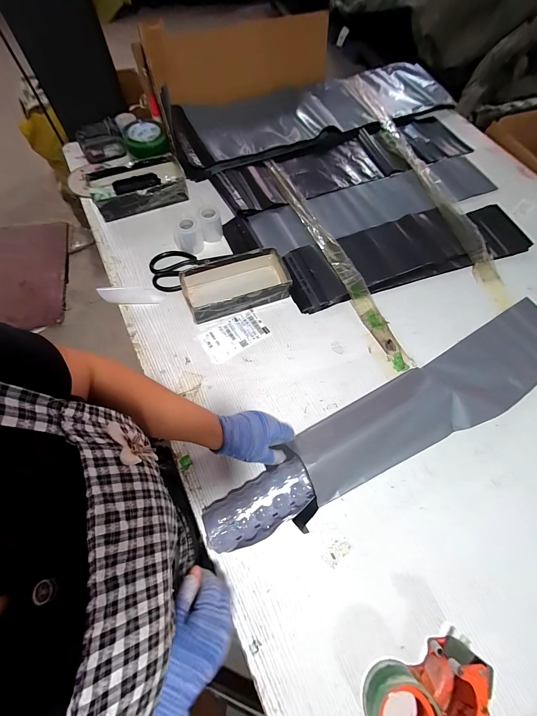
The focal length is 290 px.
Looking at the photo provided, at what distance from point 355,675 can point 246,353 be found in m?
0.504

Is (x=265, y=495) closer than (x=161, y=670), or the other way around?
(x=161, y=670)

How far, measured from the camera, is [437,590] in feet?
1.396

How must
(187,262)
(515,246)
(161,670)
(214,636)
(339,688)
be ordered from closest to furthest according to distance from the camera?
(161,670)
(214,636)
(339,688)
(187,262)
(515,246)

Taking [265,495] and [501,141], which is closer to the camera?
[265,495]

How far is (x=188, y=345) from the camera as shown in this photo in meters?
0.575

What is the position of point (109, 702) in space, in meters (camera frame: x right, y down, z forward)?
(-0.096, 0.208, 0.173)

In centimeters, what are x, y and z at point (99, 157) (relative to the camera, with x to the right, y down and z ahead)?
(-45.1, -53.4, 76.2)

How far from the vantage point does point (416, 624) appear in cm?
40.8

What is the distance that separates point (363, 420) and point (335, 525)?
0.565ft

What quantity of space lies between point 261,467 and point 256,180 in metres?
0.716

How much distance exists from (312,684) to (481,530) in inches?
13.13

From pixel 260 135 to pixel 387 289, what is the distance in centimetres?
62.0

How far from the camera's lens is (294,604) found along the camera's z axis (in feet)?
1.367

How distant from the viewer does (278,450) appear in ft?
1.525

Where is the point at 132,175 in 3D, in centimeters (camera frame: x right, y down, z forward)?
(-33.4, -44.8, 70.4)

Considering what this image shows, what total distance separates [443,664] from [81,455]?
53.7 centimetres

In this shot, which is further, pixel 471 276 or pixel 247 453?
pixel 471 276

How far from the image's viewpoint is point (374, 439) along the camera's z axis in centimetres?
44.3

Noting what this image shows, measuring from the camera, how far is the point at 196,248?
2.200 ft

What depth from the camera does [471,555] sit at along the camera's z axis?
17.47 inches

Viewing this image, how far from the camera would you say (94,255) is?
164.6cm

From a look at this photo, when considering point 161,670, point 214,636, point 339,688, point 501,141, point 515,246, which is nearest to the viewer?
point 161,670
